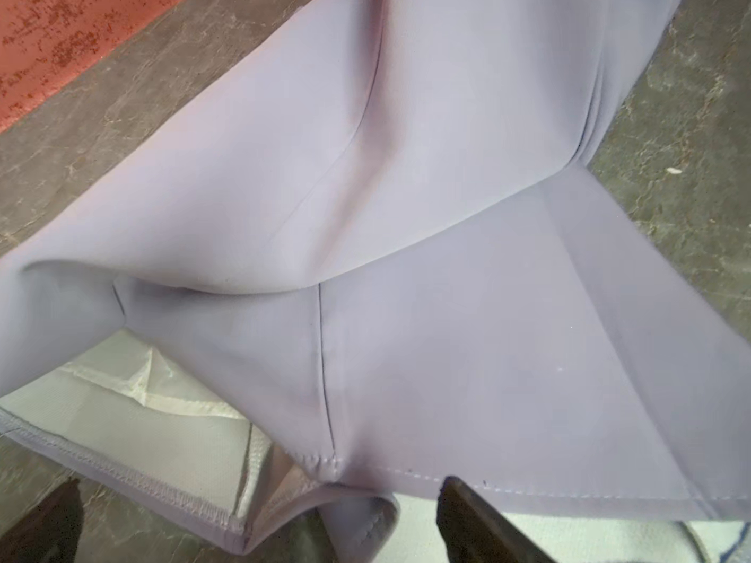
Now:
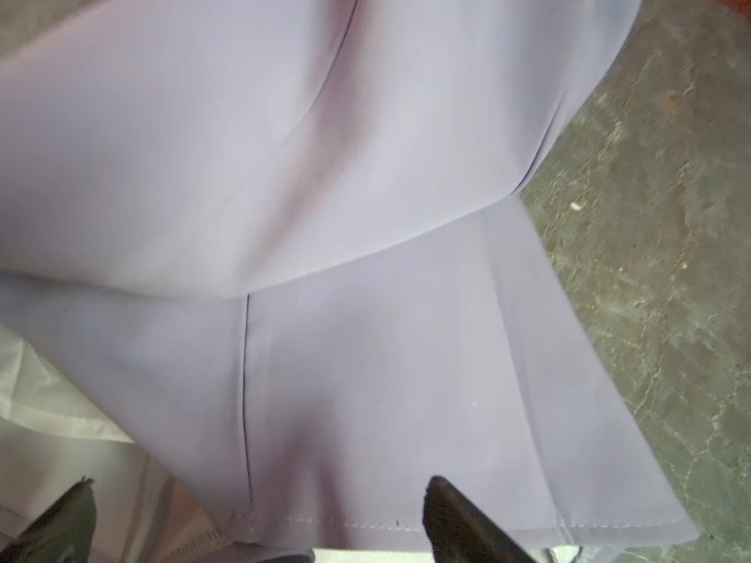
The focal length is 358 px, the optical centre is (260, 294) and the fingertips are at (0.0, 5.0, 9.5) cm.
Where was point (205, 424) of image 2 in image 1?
[291, 393]
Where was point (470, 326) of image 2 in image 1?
[549, 299]
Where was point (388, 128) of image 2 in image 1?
[422, 130]
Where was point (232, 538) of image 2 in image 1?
[320, 480]
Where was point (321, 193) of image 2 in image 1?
[367, 194]
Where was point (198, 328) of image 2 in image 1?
[281, 318]
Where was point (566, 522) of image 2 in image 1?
[703, 494]
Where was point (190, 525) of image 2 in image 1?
[286, 478]
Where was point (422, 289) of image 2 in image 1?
[488, 269]
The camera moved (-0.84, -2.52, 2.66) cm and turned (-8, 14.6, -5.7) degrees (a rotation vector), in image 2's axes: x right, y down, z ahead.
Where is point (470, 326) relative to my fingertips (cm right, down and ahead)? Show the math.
Same point in image 1: (549, 299)
Lens distortion: small
Without the rotation = (549, 299) rotated by (8, -14.6, 5.7) degrees = (423, 272)
Shift in y = 272 - 326 = -54 px
Pixels from centre = 272 - 294 = -22 px
Depth = (focal length * move down - pixels from centre * move ahead) / shift = (358 * (-2.52) - (-22) * 2.66) / (-54) = (-902.16 - (-58.52)) / (-54) = -843.64 / (-54) = 15.6 cm
Right of the camera = (x - centre x) * depth / focal length = (470 - 260) * 15.6 / 358 = 9.2 cm
Down from the camera = (y - centre y) * depth / focal length = (326 - 294) * 15.6 / 358 = 1.4 cm
From the fingertips = (right, down, depth) - fingertips = (9.2, 1.4, 15.6) - (0.0, 5.0, 9.5) = (9.2, -3.6, 6.1) cm
If I closed now, would that point be between the fingertips? no
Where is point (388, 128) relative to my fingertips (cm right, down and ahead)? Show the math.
Same point in image 1: (422, 130)
Lens distortion: small
Without the rotation = (422, 130) rotated by (8, -14.6, 5.7) degrees = (346, 95)
Shift in x = 346 - 388 = -42 px
Pixels from centre = 346 - 260 = 86 px
Depth = (focal length * move right - pixels from centre * move ahead) / shift = (358 * (-0.84) - 86 * 2.66) / (-42) = (-300.72 - 228.76) / (-42) = -529.48 / (-42) = 12.6 cm
Right of the camera ≈ 4.5 cm
Down from the camera ≈ -5.5 cm
From the fingertips = (right, down, depth) - fingertips = (4.5, -5.5, 12.6) - (0.0, 5.0, 9.5) = (4.5, -10.5, 3.1) cm
If I closed now, would that point be between the fingertips? no
